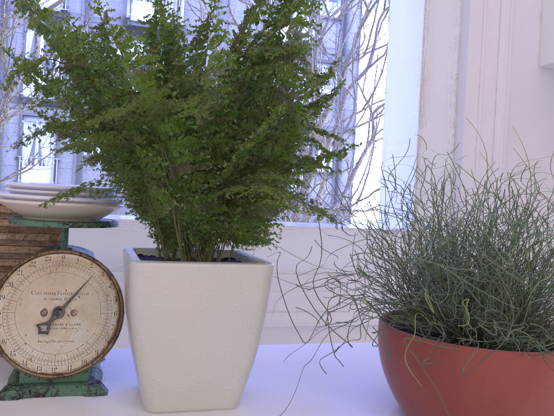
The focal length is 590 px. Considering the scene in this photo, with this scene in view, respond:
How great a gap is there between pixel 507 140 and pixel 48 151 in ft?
11.7

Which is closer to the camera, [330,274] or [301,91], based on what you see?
[301,91]

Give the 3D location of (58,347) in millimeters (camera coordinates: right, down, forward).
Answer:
(-268, 170, 722)

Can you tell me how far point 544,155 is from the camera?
1.51 meters

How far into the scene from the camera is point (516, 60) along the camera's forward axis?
4.84ft

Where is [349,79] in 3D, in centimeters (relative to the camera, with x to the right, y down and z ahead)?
(61, -109, 496)

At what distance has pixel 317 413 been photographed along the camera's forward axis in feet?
2.29

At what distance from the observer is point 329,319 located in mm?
1328

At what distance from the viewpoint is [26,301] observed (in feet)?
2.37

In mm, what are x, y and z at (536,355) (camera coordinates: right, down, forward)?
(250, 141, 573)

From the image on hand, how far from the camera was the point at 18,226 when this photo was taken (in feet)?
2.77

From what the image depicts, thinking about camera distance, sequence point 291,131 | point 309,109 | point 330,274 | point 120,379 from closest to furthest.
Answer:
point 309,109 → point 291,131 → point 120,379 → point 330,274

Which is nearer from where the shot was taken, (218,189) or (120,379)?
(218,189)

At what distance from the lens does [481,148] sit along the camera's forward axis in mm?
1444

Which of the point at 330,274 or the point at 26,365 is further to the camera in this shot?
the point at 330,274

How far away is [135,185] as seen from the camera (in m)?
0.65

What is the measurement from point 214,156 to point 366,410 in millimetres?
355

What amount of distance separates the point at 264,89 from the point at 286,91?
26 mm

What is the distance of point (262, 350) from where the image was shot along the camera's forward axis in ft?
3.17

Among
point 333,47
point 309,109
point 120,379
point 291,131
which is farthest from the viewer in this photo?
point 333,47

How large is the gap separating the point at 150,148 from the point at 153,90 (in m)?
0.09

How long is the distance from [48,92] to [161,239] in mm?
210

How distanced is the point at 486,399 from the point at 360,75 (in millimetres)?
2449
